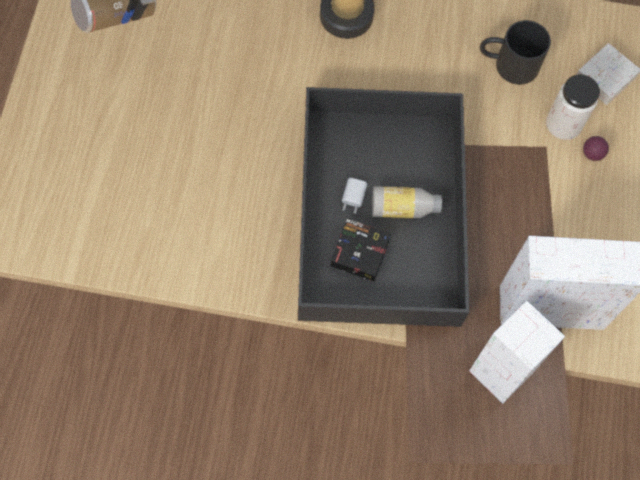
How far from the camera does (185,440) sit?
7.300 ft

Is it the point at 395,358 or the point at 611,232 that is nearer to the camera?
the point at 611,232

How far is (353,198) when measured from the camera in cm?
170.2

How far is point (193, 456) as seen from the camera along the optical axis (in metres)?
2.213

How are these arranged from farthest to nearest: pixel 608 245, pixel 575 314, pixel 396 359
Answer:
pixel 396 359 → pixel 575 314 → pixel 608 245

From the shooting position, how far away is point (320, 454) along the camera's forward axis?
7.294ft

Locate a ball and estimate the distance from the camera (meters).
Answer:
(595,148), 1.730 meters

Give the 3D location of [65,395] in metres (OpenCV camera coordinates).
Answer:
(-0.551, 0.337, 2.253)

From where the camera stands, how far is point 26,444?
221.1cm

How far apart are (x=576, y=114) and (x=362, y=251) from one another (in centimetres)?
41.6

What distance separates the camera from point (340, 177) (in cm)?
173.4

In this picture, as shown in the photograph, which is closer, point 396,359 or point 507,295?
point 507,295

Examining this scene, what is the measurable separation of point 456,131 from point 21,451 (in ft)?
3.815

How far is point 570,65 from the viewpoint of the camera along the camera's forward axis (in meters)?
1.834

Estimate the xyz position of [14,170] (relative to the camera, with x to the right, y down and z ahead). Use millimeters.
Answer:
(-506, -115, 1724)

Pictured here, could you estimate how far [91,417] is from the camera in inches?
88.07

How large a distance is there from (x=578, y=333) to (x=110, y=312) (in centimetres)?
110.9

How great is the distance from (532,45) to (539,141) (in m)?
0.178
